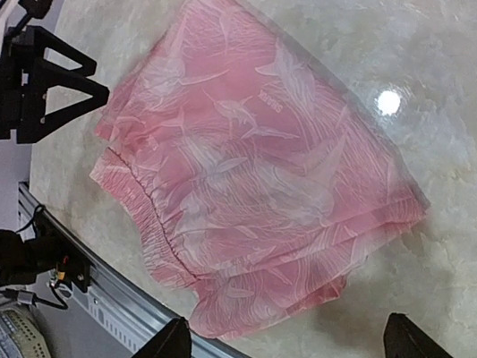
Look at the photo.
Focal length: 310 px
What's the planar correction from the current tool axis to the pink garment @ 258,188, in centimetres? Move 2.2 centimetres to the left and 2.6 centimetres down.
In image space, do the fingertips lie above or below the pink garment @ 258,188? The fingertips appear below the pink garment @ 258,188 in the image.
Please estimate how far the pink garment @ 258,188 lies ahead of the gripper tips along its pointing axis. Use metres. 0.162 metres forward.
